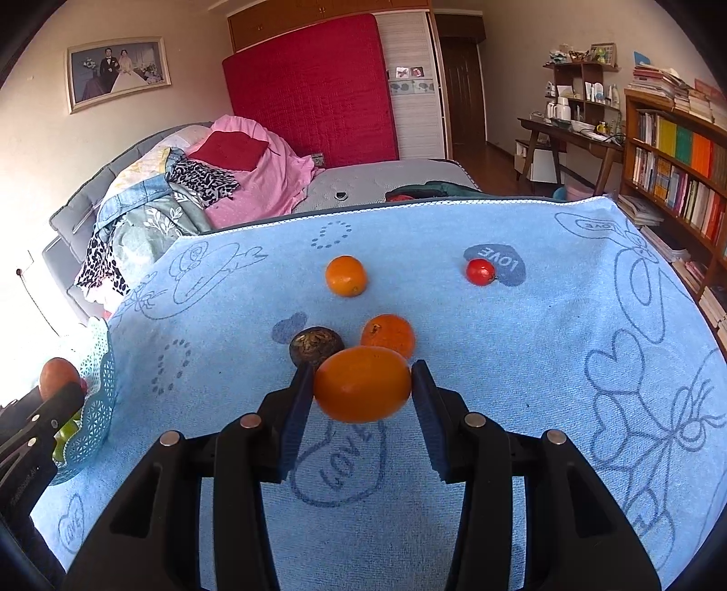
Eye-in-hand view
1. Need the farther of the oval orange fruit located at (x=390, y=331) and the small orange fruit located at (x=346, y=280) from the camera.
The small orange fruit
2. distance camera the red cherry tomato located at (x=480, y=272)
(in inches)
9.1 in
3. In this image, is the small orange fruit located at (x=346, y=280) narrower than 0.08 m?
Yep
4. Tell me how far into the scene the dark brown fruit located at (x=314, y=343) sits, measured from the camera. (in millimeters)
197 mm
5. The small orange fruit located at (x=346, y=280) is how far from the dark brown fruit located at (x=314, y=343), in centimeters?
7.1 cm
